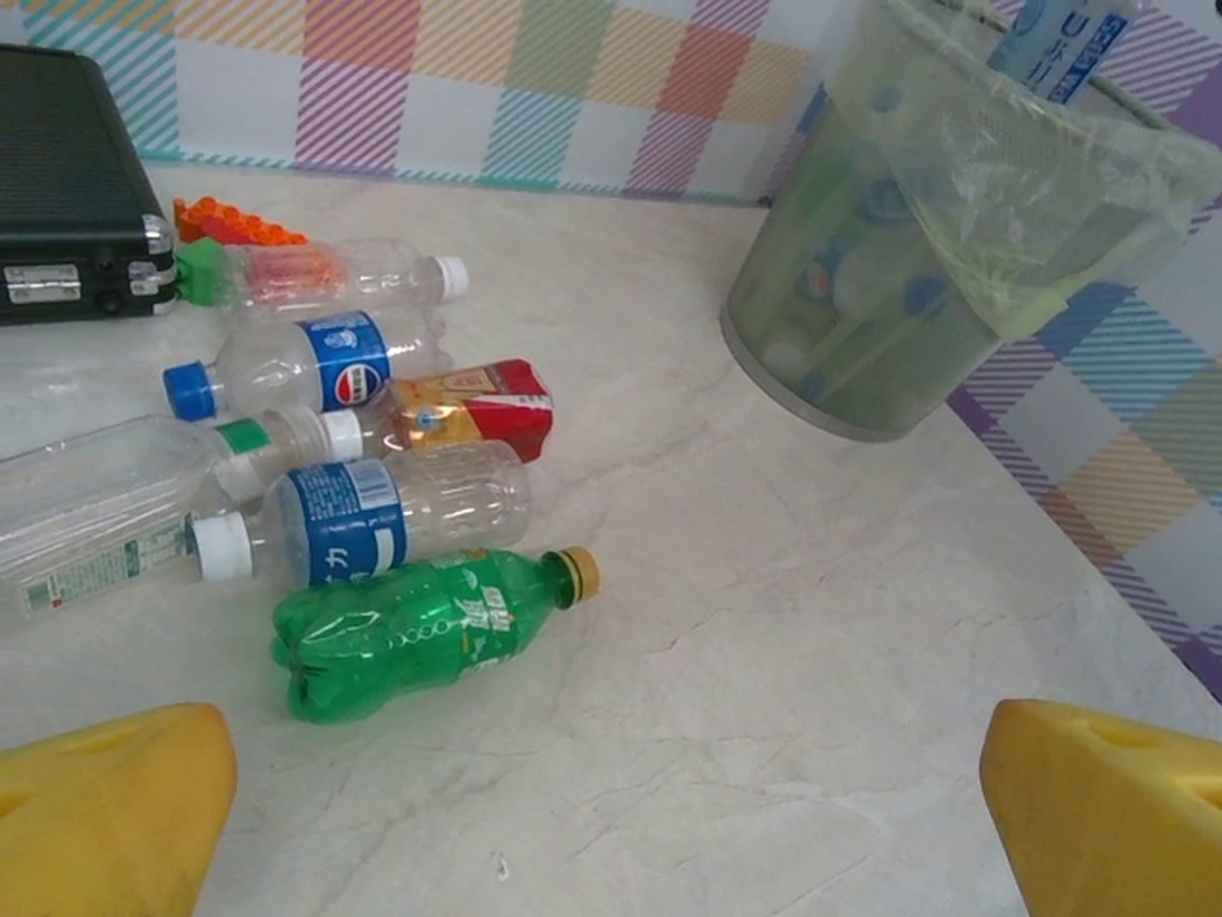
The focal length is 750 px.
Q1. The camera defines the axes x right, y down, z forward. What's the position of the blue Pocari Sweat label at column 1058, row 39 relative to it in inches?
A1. (10.6, -9.7, 17.1)

